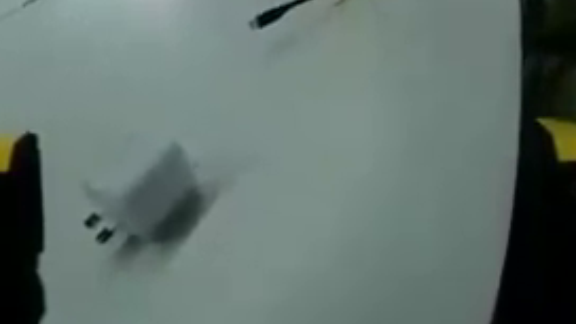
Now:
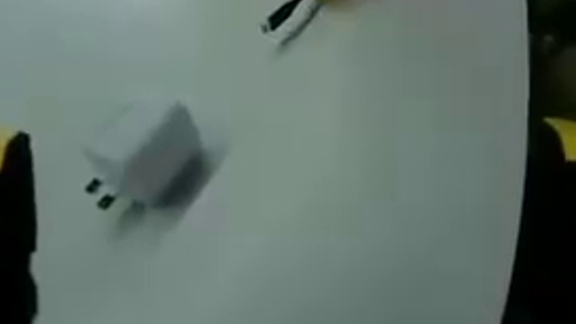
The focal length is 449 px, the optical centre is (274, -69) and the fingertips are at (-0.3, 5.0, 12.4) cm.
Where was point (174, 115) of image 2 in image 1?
[170, 154]
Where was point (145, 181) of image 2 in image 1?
[141, 216]
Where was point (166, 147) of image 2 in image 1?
[161, 184]
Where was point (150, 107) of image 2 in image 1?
[150, 142]
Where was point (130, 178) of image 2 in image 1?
[127, 213]
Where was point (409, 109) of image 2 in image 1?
[406, 131]
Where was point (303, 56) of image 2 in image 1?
[305, 74]
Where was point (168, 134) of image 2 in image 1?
[163, 172]
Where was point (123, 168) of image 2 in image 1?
[121, 203]
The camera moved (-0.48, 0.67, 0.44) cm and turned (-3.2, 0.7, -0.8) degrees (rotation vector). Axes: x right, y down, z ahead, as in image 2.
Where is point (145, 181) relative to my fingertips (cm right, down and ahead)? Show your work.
In image 1: (141, 216)
Lens distortion: too large to triangulate
Depth by eye ≈ 17.4 cm
Right of the camera ≈ -5.9 cm
Down from the camera ≈ 11.3 cm
From the fingertips = (right, down, depth) - fingertips = (-5.9, 11.3, 17.4) - (-0.3, 5.0, 12.4) = (-5.6, 6.3, 5.0) cm
Between the fingers? no
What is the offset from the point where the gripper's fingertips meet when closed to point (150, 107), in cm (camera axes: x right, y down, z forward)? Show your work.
In image 1: (150, 142)
Lens distortion: too large to triangulate
Depth by eye ≈ 20.0 cm
Right of the camera ≈ -6.0 cm
Down from the camera ≈ 8.5 cm
From the fingertips = (right, down, depth) - fingertips = (-6.0, 8.5, 20.0) - (-0.3, 5.0, 12.4) = (-5.7, 3.5, 7.6) cm
Between the fingers? no
